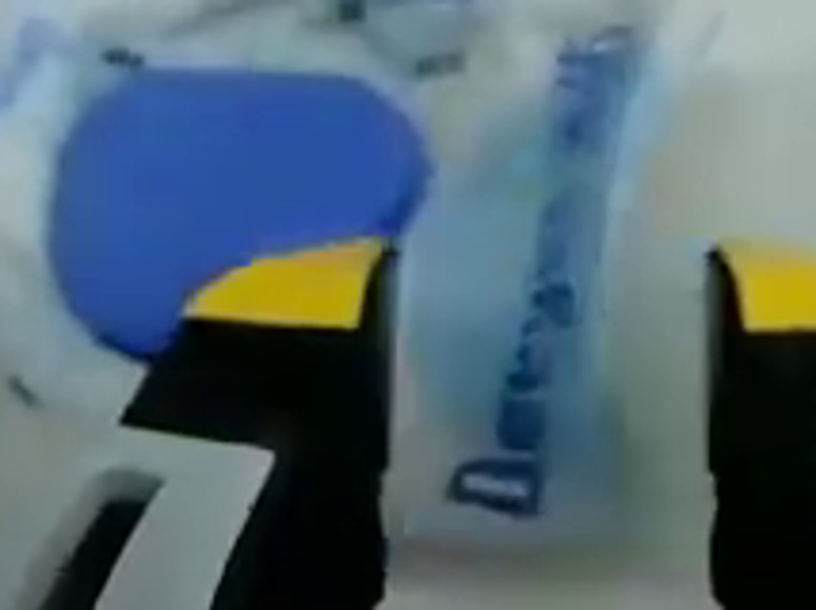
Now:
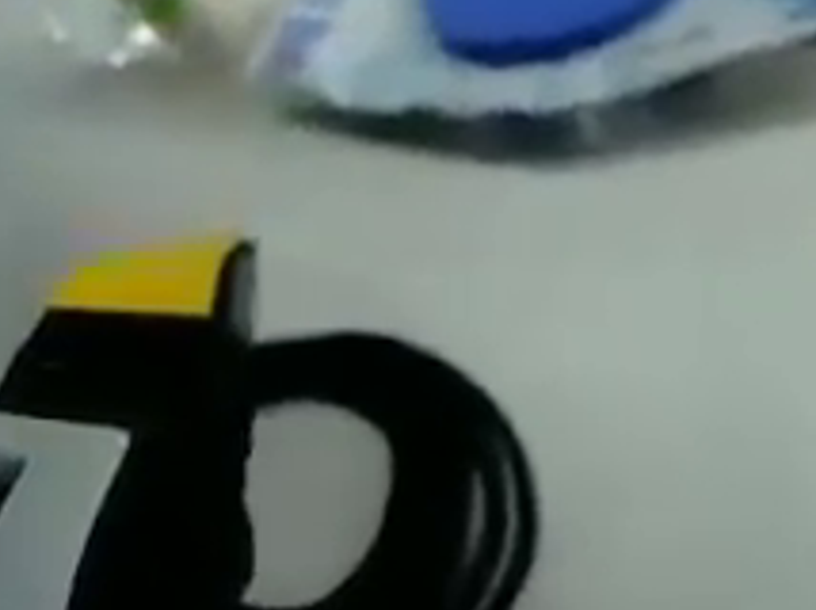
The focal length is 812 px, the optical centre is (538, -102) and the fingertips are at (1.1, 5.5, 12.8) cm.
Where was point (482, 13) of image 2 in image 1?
[99, 249]
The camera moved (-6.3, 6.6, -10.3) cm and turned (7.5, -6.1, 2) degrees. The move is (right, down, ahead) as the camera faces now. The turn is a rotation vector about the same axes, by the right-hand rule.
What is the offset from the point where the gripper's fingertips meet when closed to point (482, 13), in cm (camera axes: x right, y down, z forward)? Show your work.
Same point in image 1: (99, 249)
Lens distortion: too large to triangulate
Estimated depth ~ 25.4 cm
Right of the camera = (x - centre x) * depth / focal length = (482 - 538) * 25.4 / 812 = -1.8 cm
Down from the camera = (y - centre y) * depth / focal length = (13 - (-102)) * 25.4 / 812 = 3.6 cm
Offset = (right, down, depth) - fingertips = (-1.8, 3.6, 25.4) - (1.1, 5.5, 12.8) = (-2.9, -1.9, 12.6) cm
If I closed now, would that point be between the fingertips? no
